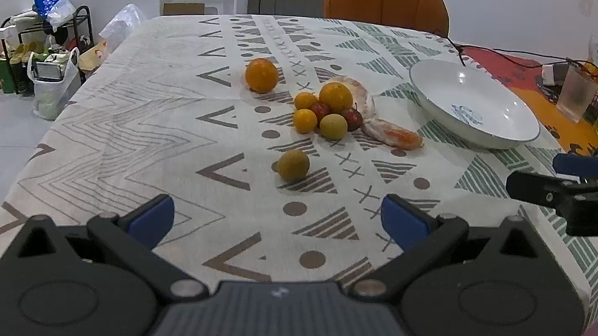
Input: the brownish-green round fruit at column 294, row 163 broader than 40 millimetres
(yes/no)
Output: No.
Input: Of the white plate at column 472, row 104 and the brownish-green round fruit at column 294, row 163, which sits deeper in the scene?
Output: The white plate.
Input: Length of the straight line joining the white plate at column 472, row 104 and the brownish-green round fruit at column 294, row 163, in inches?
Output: Approx. 12.7 inches.
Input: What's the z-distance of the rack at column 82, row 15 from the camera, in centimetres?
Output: Approx. 154.0 centimetres.
